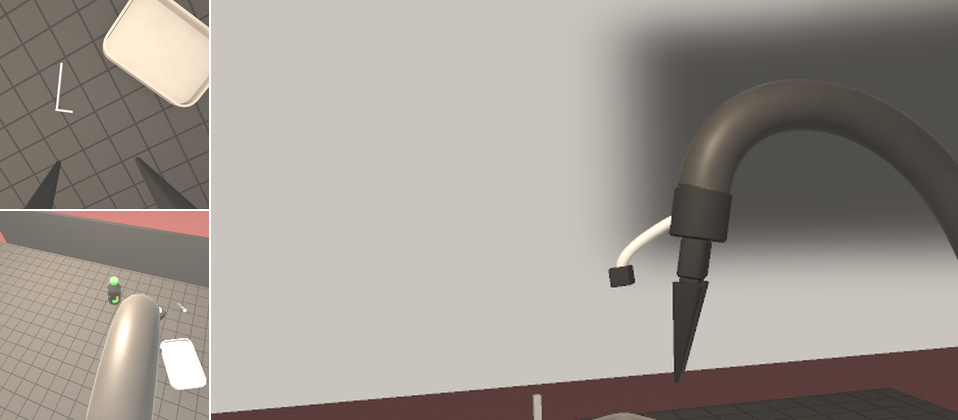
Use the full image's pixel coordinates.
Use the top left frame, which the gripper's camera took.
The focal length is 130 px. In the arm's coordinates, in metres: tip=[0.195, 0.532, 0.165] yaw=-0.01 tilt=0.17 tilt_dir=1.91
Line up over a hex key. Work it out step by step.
Hex key: pixel (59, 92)
Where the gripper would land: (94, 124)
Offset right in the picture ~ -0.058 m
Offset up in the picture ~ 0.055 m
Picture right, in the arm's axes = (cos(yaw), sin(yaw)) = (cos(-0.01), sin(-0.01)) = (1.000, -0.010)
Picture up, in the arm's axes = (-sin(yaw), cos(yaw)) = (0.010, 1.000)
Move = offset right * picture right + offset up * picture up = -0.058 * (1.000, -0.010) + 0.055 * (0.010, 1.000) = (-0.057, 0.056) m
Target = tip + move = (0.195, 0.532) + (-0.057, 0.056) = (0.138, 0.588) m
Length of the move = sqrt((-0.057)**2 + 0.056**2) = 0.080 m
Already lined up (within 0.02 m)? 0.080 >= 0.02, so no
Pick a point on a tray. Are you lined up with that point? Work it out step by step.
Tray: pixel (166, 49)
Where the gripper would land: (94, 124)
Offset right in the picture ~ 0.111 m
Offset up in the picture ~ 0.114 m
Picture right, in the arm's axes = (cos(yaw), sin(yaw)) = (cos(-0.01), sin(-0.01)) = (1.000, -0.010)
Picture up, in the arm's axes = (-sin(yaw), cos(yaw)) = (0.010, 1.000)
Move = offset right * picture right + offset up * picture up = 0.111 * (1.000, -0.010) + 0.114 * (0.010, 1.000) = (0.112, 0.113) m
Target = tip + move = (0.195, 0.532) + (0.112, 0.113) = (0.307, 0.645) m
Length of the move = sqrt(0.112**2 + 0.113**2) = 0.159 m
Lined up (within 0.02 m)? 0.159 >= 0.02, so no
